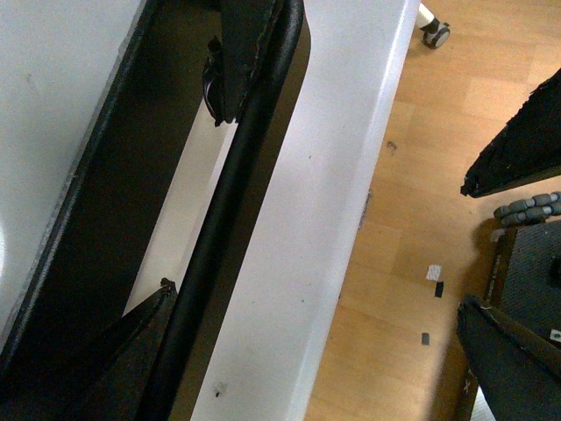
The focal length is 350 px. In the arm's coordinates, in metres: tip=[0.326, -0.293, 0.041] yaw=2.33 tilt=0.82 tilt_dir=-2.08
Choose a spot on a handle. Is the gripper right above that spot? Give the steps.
Handle: at (230, 206)
Where the gripper would land: (379, 304)
Error right in the picture: about -0.012 m
Error up in the picture: about 0.017 m
Picture right, in the arm's axes = (cos(yaw), sin(yaw)) = (cos(2.33), sin(2.33)) = (-0.688, 0.725)
Picture up, in the arm's axes = (-sin(yaw), cos(yaw)) = (-0.725, -0.688)
Move = error right * picture right + error up * picture up = -0.012 * (-0.688, 0.725) + 0.017 * (-0.725, -0.688) = (-0.004, -0.020) m
New position = tip + move = (0.326, -0.293) + (-0.004, -0.020) = (0.322, -0.313) m
Length of the move = sqrt((-0.004)^2 + (-0.020)^2) = 0.02040 m
Lined up (within 0.02 m)? 0.02040 >= 0.02, so no
